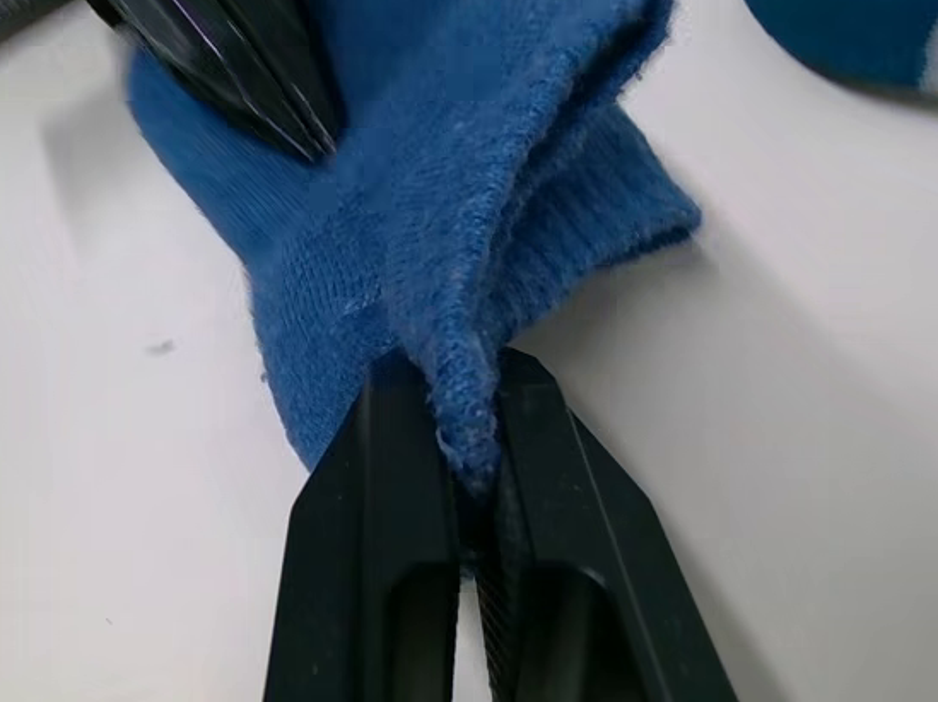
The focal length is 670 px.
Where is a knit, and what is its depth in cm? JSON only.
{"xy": [491, 176], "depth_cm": 7.8}
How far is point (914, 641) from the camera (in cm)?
9.5
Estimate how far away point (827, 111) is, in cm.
13.0
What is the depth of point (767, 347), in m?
0.12
